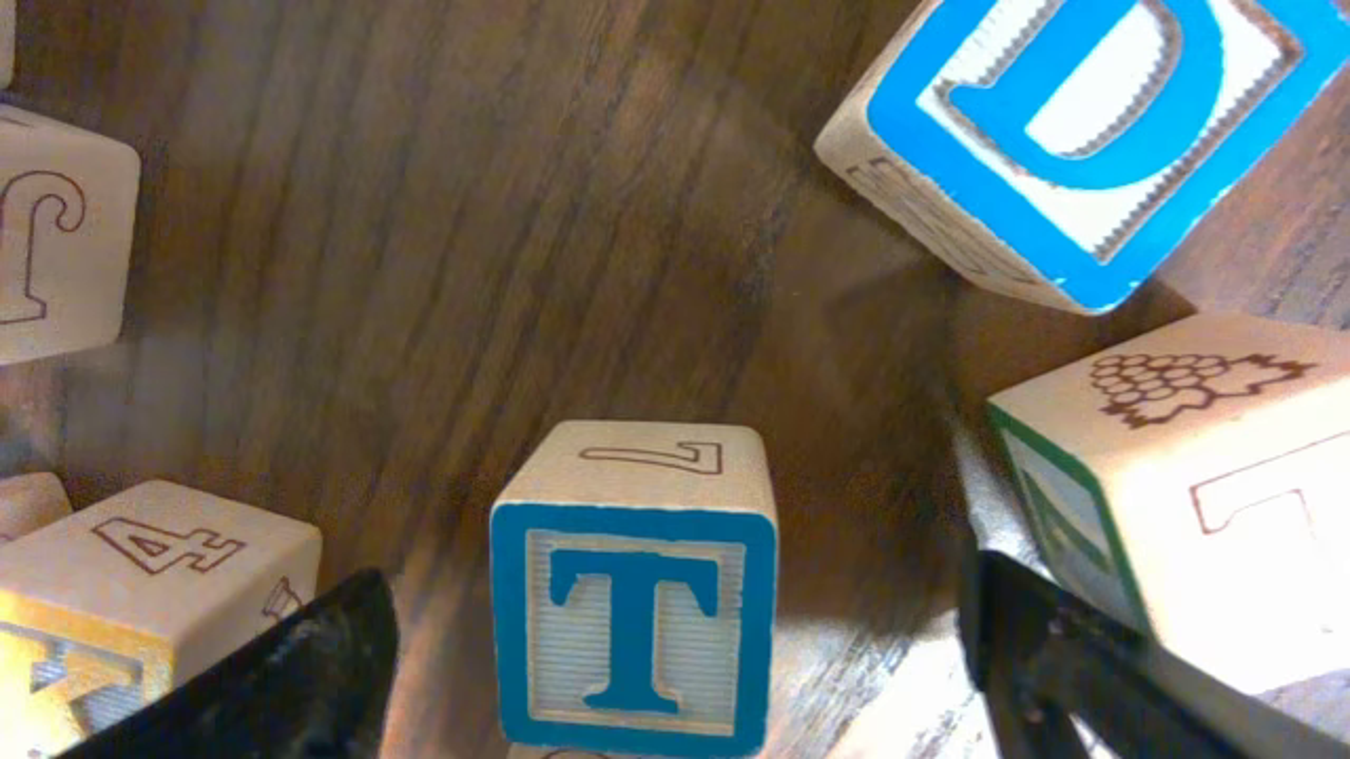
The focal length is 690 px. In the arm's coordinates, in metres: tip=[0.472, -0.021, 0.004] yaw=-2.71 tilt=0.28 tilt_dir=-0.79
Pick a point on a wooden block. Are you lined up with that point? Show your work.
Wooden block: pixel (68, 169)
Spot straight below the gripper: (667, 627)
Error right in the picture ≈ -0.077 m
Error up in the picture ≈ 0.061 m
Picture right, in the arm's axes = (cos(yaw), sin(yaw)) = (cos(-2.71), sin(-2.71)) = (-0.908, -0.418)
Picture up, in the arm's axes = (-sin(yaw), cos(yaw)) = (0.418, -0.908)
Move = error right * picture right + error up * picture up = -0.077 * (-0.908, -0.418) + 0.061 * (0.418, -0.908) = (0.095, -0.023) m
Target = tip + move = (0.472, -0.021) + (0.095, -0.023) = (0.567, -0.044) m
Distance to move = sqrt(0.095^2 + (-0.023)^2) = 0.098 m
Lined up (within 0.02 m)? 0.098 >= 0.02, so no
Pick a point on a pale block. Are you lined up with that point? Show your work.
Pale block: pixel (34, 504)
Spot straight below the gripper: (667, 627)
Error right in the picture ≈ -0.098 m
Error up in the picture ≈ 0.012 m
Picture right, in the arm's axes = (cos(yaw), sin(yaw)) = (cos(-2.71), sin(-2.71)) = (-0.908, -0.418)
Picture up, in the arm's axes = (-sin(yaw), cos(yaw)) = (0.418, -0.908)
Move = error right * picture right + error up * picture up = -0.098 * (-0.908, -0.418) + 0.012 * (0.418, -0.908) = (0.094, 0.030) m
Target = tip + move = (0.472, -0.021) + (0.094, 0.030) = (0.566, 0.009) m
Distance to move = sqrt(0.094^2 + 0.030^2) = 0.099 m
Lined up (within 0.02 m)? 0.099 >= 0.02, so no
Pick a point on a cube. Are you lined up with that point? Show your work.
Cube: pixel (1178, 439)
Spot straight below the gripper: (667, 627)
Error right in the picture ≈ 0.051 m
Error up in the picture ≈ 0.034 m
Picture right, in the arm's axes = (cos(yaw), sin(yaw)) = (cos(-2.71), sin(-2.71)) = (-0.908, -0.418)
Picture up, in the arm's axes = (-sin(yaw), cos(yaw)) = (0.418, -0.908)
Move = error right * picture right + error up * picture up = 0.051 * (-0.908, -0.418) + 0.034 * (0.418, -0.908) = (-0.032, -0.052) m
Target = tip + move = (0.472, -0.021) + (-0.032, -0.052) = (0.440, -0.073) m
Distance to move = sqrt((-0.032)^2 + (-0.052)^2) = 0.061 m
Lined up (within 0.02 m)? 0.061 >= 0.02, so no
